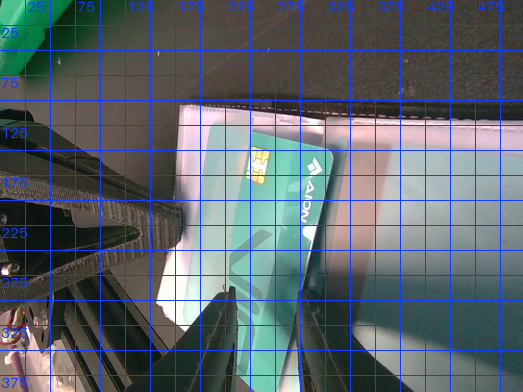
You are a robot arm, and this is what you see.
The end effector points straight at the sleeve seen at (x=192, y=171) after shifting 30 mm left and 24 mm up.
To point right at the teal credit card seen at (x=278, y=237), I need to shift 3 mm right and 17 mm up.
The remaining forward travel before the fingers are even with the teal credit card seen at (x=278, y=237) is 13 mm.
